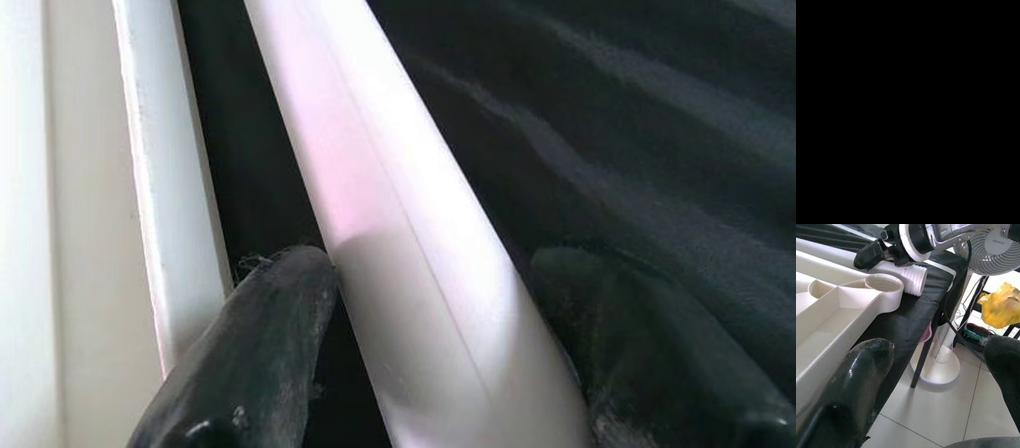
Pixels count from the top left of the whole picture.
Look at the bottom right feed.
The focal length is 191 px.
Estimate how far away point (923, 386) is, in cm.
102.0
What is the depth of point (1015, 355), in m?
0.074
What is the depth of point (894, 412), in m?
0.871
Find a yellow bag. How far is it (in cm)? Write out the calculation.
Position in the image: (1002, 304)
Edges: (996, 289), (1008, 325)
Size in pixels = √((1008 − 996)² + (325 − 289)²) = 38 px
Physical size ≈ 21.1 cm
Depth = focal length × physical size / size in pixels = 191 × 21.1 / 38 = 106.1 cm
